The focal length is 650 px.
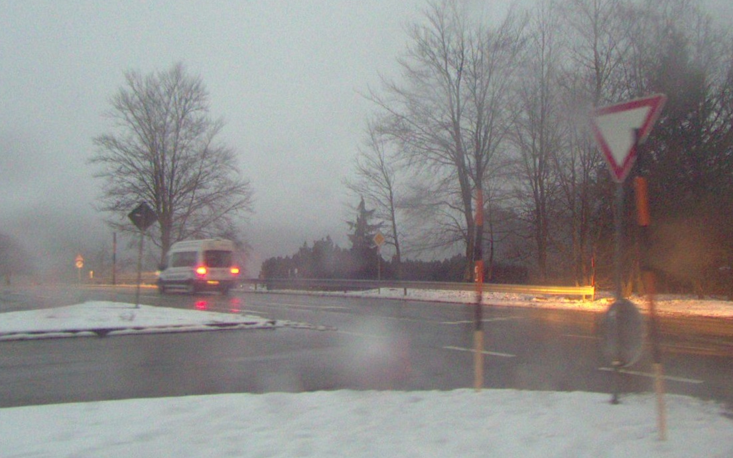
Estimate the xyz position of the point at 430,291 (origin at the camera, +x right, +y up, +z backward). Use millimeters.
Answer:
(2938, -2786, -30335)

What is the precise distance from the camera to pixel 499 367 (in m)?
8.83

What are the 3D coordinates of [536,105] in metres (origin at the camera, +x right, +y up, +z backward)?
(1.67, 1.16, -6.51)

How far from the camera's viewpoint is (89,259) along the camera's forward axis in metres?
58.2

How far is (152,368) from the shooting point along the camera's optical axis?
26.7 feet

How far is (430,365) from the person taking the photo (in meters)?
8.97

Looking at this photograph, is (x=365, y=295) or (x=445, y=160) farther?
(x=445, y=160)

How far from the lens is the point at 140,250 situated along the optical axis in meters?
17.8

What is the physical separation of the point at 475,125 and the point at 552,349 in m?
26.1

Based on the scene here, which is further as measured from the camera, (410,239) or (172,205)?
(172,205)

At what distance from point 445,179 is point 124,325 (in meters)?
25.0

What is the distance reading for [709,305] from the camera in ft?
69.5

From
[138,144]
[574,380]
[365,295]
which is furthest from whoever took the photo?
[138,144]

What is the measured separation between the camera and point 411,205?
32979 mm

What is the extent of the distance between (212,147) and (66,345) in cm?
3826

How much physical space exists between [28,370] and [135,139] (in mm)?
38882

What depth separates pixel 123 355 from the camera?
8.76m

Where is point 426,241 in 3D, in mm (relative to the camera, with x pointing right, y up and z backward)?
(3346, -709, -36645)

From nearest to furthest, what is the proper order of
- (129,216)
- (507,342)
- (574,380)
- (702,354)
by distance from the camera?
(574,380) → (702,354) → (507,342) → (129,216)

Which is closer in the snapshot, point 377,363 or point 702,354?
point 377,363

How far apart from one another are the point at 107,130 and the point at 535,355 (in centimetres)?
4331

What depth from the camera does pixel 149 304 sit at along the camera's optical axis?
15390 millimetres

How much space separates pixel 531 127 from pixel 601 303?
16762 millimetres
